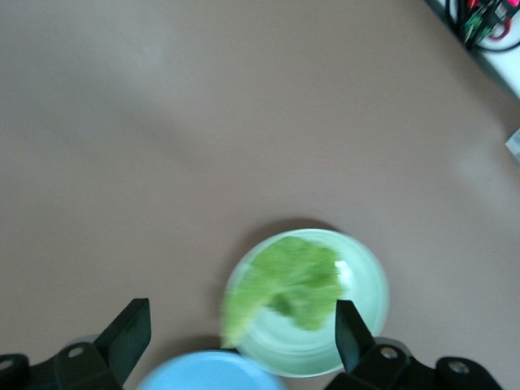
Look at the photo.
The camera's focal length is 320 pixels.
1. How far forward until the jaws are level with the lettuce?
The lettuce: 21.2 cm.
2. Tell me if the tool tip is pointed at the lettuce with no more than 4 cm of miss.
No.
